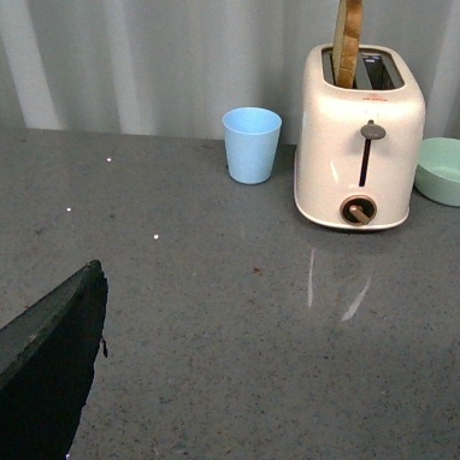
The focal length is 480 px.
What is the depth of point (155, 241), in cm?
53.7
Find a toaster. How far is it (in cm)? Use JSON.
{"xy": [358, 152], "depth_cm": 49.3}
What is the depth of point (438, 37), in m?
0.643
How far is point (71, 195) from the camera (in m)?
0.611
